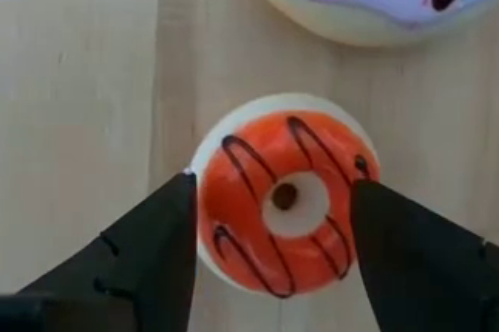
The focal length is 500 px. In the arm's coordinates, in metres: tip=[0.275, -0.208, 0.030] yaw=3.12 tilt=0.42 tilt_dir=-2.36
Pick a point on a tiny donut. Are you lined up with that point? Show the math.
Tiny donut: at (281, 216)
Spot straight below the gripper: (278, 195)
Offset right in the picture ~ 0.001 m
Offset up in the picture ~ -0.005 m
Picture right, in the arm's axes = (cos(yaw), sin(yaw)) = (cos(3.12), sin(3.12)) = (-1.000, 0.022)
Picture up, in the arm's axes = (-sin(yaw), cos(yaw)) = (-0.022, -1.000)
Move = offset right * picture right + offset up * picture up = 0.001 * (-1.000, 0.022) + (-0.005) * (-0.022, -1.000) = (-0.001, 0.005) m
Goal = tip + move = (0.275, -0.208) + (-0.001, 0.005) = (0.274, -0.203) m
Length of the move = sqrt((-0.001)**2 + 0.005**2) = 0.005 m
Lined up (within 0.02 m)? 0.005 < 0.02, so yes
